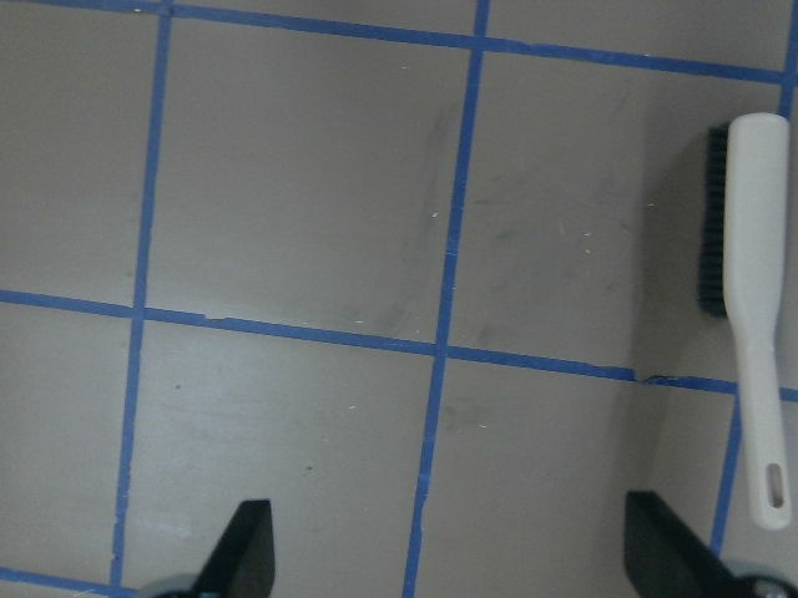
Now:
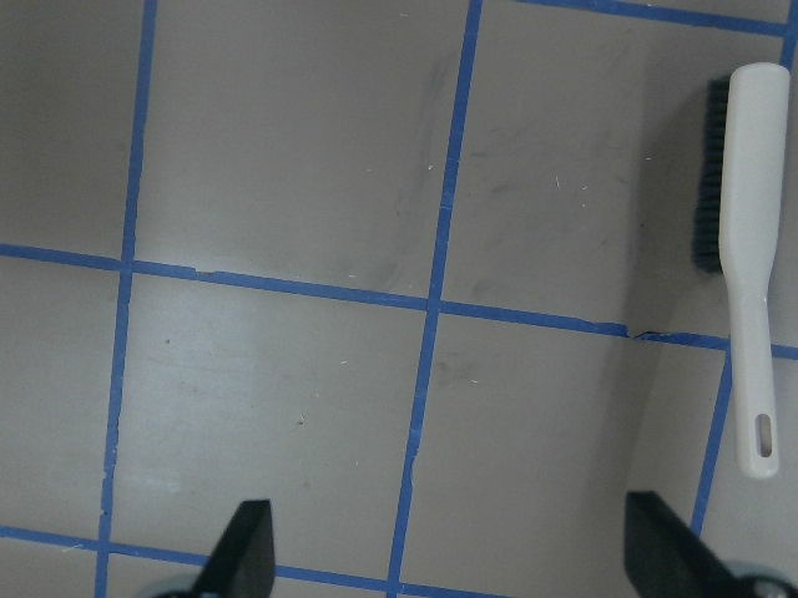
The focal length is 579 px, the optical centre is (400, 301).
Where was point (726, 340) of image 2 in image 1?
[734, 385]
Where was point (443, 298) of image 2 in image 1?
[450, 343]
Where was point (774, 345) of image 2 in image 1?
[784, 389]
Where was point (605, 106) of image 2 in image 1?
[607, 154]
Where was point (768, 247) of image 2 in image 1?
[773, 293]
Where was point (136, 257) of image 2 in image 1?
[147, 304]
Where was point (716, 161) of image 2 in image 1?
[719, 206]
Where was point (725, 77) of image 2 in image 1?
[724, 126]
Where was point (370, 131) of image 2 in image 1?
[377, 181]
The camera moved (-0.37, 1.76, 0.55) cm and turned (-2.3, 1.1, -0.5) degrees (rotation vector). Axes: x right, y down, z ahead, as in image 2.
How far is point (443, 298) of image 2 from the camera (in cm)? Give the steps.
In image 1: (450, 343)
Lens distortion: small
With the camera's turn undone = (450, 343) rotated by (2.3, -1.1, 0.5) degrees = (438, 320)
Parallax in y = 320 - 298 = 22 px
Pixels from centre = 320 - 301 = 19 px
Depth = (focal length × move down - pixels from centre × move ahead) / parallax = (579 × 1.76 - 19 × 0.55) / 22 = (1019.04 - 10.45) / 22 = 1008.59 / 22 = 45.8 cm
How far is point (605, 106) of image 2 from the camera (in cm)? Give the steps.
In image 1: (607, 154)
Lens distortion: small
With the camera's turn undone = (607, 154) rotated by (2.3, -1.1, 0.5) degrees = (598, 132)
Parallax in y = 132 - 106 = 26 px
Pixels from centre = 132 - 301 = -169 px
Depth = (focal length × move down - pixels from centre × move ahead) / parallax = (579 × 1.76 - (-169) × 0.55) / 26 = (1019.04 - (-92.95)) / 26 = 1111.99 / 26 = 42.8 cm
